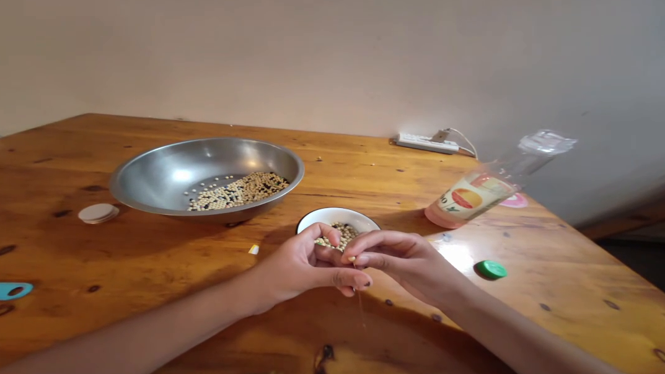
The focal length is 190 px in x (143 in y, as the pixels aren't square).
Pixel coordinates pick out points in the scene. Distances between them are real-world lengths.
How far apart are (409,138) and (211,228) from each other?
24.42 inches

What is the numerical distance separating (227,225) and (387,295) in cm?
24.4

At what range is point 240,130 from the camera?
56.9 centimetres

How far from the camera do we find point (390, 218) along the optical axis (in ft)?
1.132

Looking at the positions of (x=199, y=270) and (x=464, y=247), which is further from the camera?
(x=464, y=247)

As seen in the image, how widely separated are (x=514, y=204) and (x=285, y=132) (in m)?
0.609

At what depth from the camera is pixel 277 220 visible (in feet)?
0.963

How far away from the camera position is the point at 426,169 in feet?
1.737

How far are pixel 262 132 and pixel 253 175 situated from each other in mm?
289

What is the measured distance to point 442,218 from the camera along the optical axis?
1.127 feet

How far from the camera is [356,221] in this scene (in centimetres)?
28.8

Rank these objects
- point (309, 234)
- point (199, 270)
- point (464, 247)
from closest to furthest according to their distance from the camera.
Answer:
1. point (309, 234)
2. point (199, 270)
3. point (464, 247)

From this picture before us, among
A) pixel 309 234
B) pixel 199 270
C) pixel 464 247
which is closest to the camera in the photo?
pixel 309 234

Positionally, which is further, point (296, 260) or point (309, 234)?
point (309, 234)

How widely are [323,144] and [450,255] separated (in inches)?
17.40

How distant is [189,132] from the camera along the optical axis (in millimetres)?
499

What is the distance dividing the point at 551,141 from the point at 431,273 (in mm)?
239

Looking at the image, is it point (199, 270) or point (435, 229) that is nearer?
point (199, 270)

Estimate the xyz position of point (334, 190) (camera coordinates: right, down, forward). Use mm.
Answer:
(2, 10, 387)

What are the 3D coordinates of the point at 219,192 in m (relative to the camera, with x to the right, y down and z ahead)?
(-0.200, 0.011, 0.318)

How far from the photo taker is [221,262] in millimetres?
214

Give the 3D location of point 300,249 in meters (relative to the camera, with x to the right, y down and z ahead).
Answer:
(-0.028, 0.073, 0.163)

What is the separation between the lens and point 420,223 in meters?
0.353
